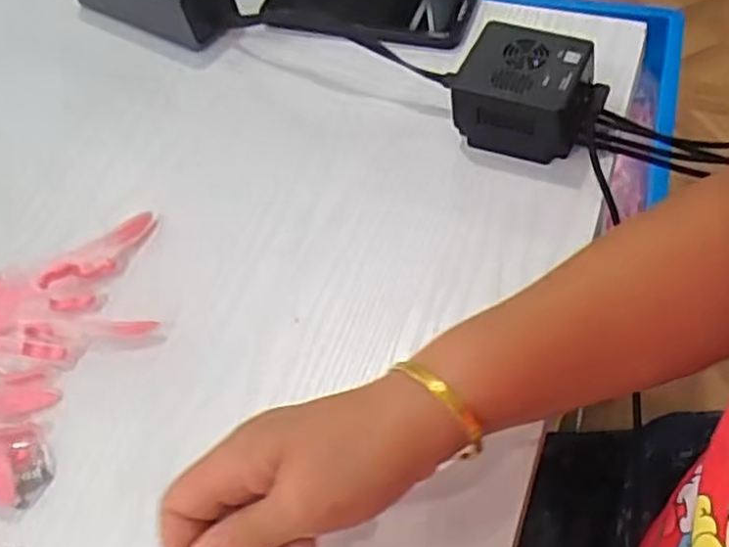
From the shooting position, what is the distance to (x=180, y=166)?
0.540m

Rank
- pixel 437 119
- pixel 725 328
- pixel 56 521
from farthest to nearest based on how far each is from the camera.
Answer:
pixel 437 119, pixel 56 521, pixel 725 328

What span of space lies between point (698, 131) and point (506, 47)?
3.700 feet

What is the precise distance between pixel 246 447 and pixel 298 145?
28.2 cm

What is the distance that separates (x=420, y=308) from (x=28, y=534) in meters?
0.226

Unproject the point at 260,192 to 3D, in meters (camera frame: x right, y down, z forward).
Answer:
(-0.063, -0.053, 0.523)

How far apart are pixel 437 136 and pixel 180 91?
19.6 cm

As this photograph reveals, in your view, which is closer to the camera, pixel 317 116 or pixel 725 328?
pixel 725 328

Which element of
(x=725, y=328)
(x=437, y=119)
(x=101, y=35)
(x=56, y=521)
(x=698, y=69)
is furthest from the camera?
(x=698, y=69)

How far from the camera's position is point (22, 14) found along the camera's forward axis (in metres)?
0.666

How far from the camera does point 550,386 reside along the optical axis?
322 mm

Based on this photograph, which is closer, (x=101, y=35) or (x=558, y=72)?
(x=558, y=72)

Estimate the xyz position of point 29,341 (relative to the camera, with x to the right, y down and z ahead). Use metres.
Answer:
(-0.181, 0.040, 0.467)

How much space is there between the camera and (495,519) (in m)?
0.354

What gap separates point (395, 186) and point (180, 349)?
16.7 cm

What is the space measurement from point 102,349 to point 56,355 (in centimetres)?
2.4

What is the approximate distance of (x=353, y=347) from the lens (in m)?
0.441

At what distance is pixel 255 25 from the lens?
607 millimetres

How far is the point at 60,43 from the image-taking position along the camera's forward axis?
0.639 metres

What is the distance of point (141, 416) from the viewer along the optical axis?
43.3 centimetres

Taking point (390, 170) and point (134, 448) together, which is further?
point (390, 170)

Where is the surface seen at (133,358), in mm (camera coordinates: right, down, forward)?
(-124, 49, 454)

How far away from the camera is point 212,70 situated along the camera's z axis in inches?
23.79
